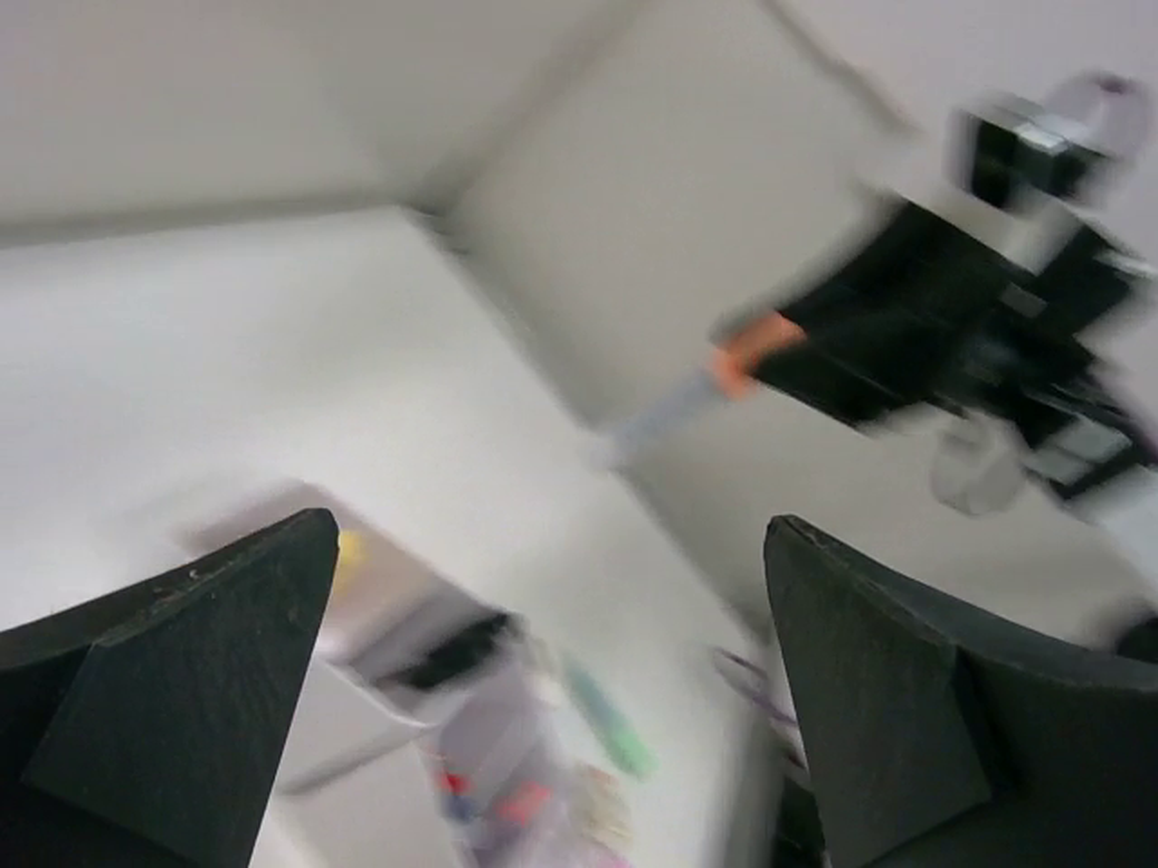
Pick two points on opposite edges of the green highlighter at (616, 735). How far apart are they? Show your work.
True size ≈ 11.8 cm
Edge pixels: (564, 661), (645, 776)
Apparent size = √((645 - 564)² + (776 - 661)²) = 141 px
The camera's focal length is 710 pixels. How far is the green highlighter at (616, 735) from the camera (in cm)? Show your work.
Distance = focal length · true size / apparent size = 710 · 11.8 / 141 = 59.4 cm
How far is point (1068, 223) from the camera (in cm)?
31.6
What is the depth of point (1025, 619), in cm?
85.1
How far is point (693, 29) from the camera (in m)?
0.776
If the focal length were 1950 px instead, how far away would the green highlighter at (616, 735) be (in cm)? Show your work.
Distance = focal length · true size / apparent size = 1950 · 11.8 / 141 = 163.2 cm
